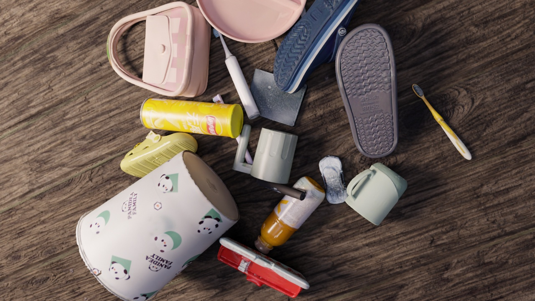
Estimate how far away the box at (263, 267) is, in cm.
81.3
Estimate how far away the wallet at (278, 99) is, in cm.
82.8
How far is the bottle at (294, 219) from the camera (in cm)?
82.2
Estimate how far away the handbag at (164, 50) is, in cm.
83.6
